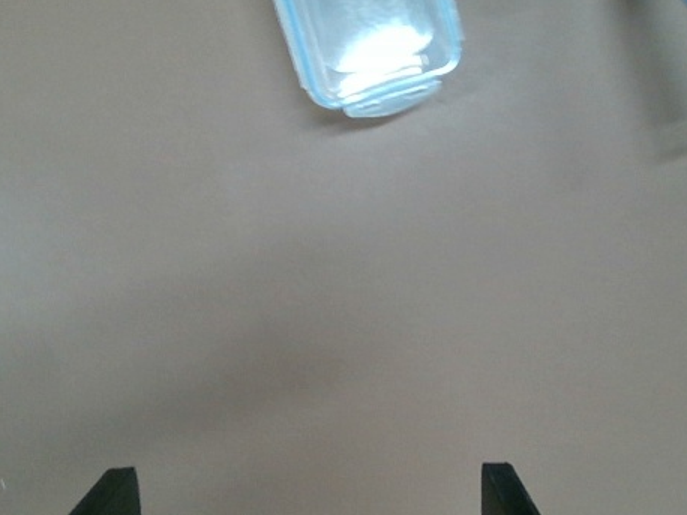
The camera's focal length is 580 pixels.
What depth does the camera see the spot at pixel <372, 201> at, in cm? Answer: ~56.3 cm
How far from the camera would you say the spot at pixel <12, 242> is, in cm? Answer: ~56.7 cm
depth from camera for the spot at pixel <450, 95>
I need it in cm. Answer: ~55.0 cm
